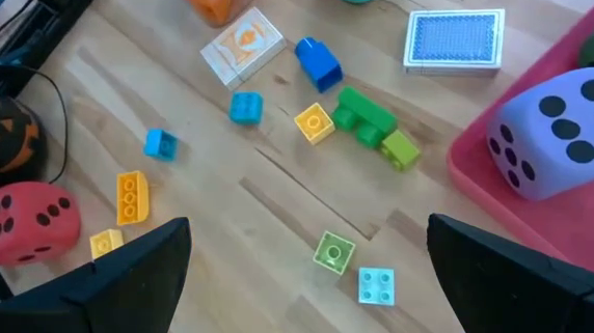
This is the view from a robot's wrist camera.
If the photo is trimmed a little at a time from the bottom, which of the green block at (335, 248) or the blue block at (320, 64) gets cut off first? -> the green block
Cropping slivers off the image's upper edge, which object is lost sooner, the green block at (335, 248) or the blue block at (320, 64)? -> the blue block
